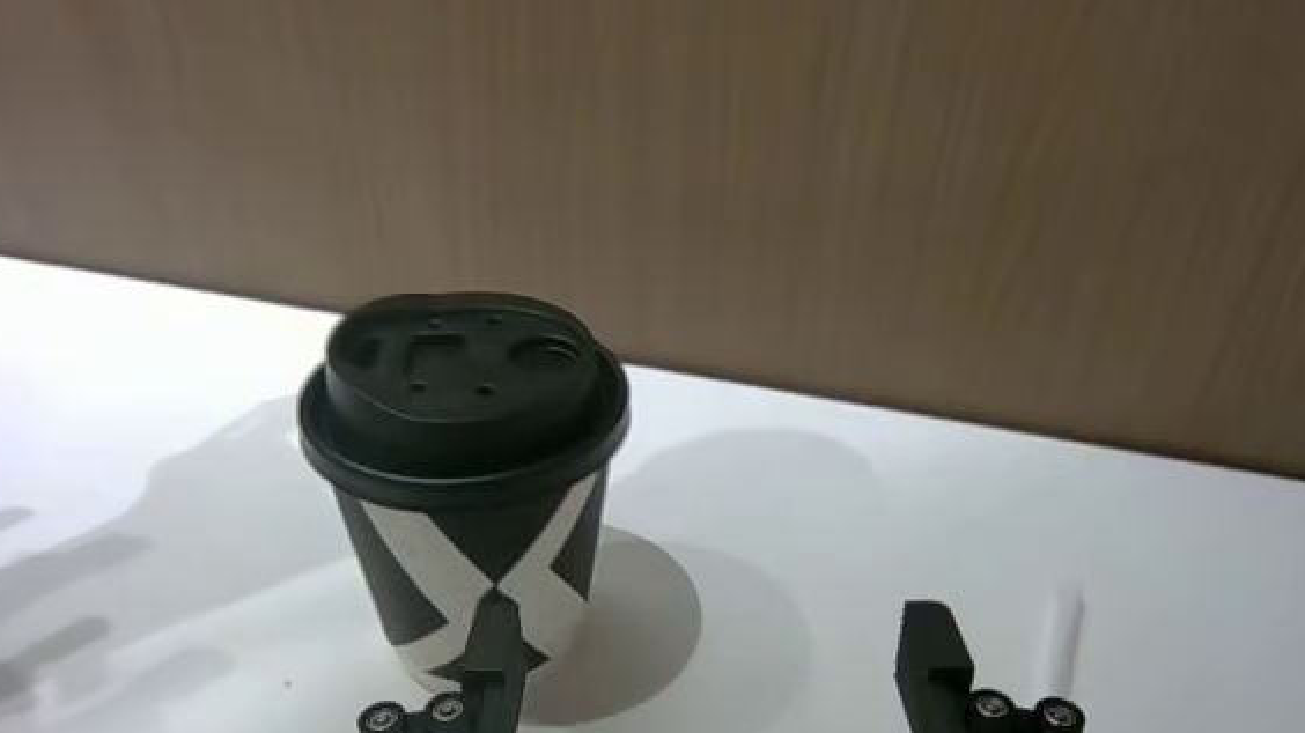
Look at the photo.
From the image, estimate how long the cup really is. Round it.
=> approximately 0.12 meters
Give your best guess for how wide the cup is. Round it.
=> approximately 0.08 meters
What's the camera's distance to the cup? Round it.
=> approximately 0.21 meters
